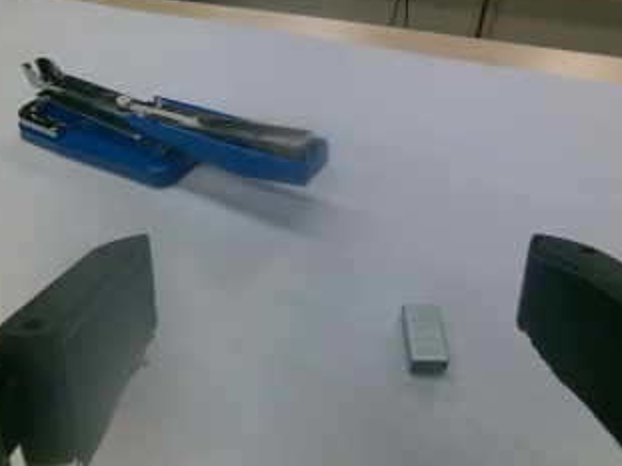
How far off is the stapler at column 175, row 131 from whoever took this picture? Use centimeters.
22.2 centimeters
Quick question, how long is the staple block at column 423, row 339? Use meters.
0.025 meters
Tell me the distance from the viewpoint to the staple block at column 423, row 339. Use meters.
0.155 meters
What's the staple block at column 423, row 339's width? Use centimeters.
1.3 centimeters
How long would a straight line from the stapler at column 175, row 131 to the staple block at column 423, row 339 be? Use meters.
0.154 meters
